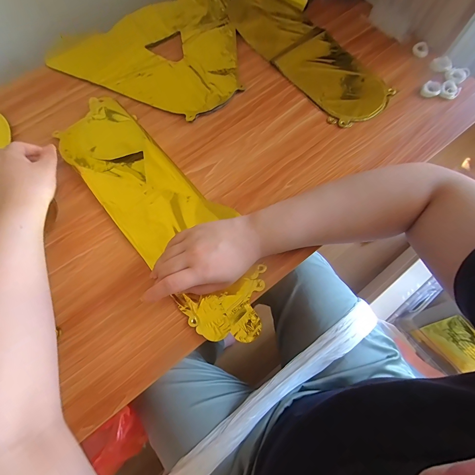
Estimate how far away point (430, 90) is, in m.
0.456
